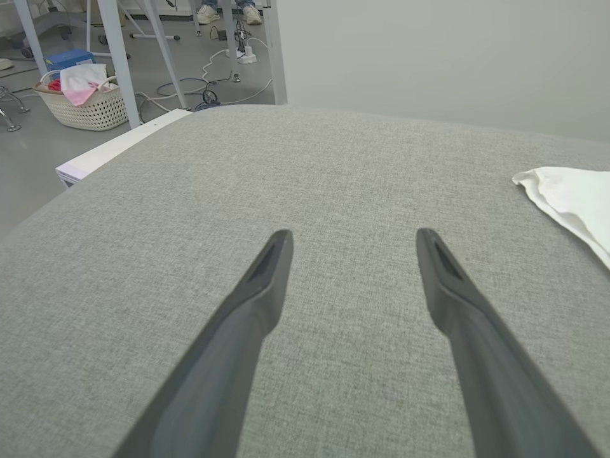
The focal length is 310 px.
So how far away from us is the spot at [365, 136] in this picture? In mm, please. About 299 mm from the camera.
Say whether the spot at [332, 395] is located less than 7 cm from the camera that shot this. nope
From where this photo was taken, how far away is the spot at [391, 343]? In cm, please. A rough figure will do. It's about 15 cm away.
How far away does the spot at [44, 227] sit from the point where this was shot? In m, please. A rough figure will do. Close to 0.26 m.
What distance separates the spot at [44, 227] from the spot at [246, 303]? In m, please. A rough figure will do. ~0.26 m
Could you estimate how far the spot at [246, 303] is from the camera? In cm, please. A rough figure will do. Maybe 8 cm.
